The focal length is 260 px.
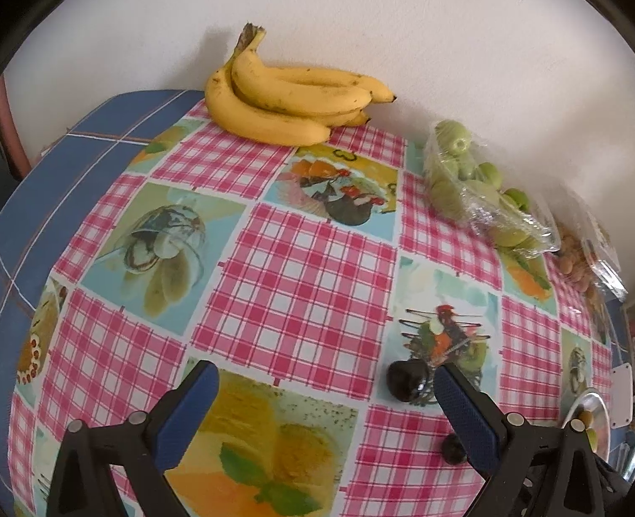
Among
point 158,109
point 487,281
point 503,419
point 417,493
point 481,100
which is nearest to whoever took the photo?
point 503,419

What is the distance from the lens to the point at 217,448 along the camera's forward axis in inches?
4.56

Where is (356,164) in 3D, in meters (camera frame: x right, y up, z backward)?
(0.042, 0.104, -0.270)

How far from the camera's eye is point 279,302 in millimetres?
173

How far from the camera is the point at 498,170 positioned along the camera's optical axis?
271 millimetres

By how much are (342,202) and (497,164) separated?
0.793 feet

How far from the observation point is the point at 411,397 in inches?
5.48

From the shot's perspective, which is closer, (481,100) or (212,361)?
(212,361)

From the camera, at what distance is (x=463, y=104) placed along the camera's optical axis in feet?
0.850

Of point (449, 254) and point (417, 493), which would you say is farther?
point (449, 254)

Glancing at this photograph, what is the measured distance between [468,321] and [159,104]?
0.495 m

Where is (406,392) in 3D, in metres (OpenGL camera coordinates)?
(0.056, -0.082, -0.139)

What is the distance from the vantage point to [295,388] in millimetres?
145

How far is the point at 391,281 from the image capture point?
0.196 meters

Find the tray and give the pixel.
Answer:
[589, 407]

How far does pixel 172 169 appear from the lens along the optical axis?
222mm

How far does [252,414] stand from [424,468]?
4.98 inches

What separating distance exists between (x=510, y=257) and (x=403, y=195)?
0.151 meters
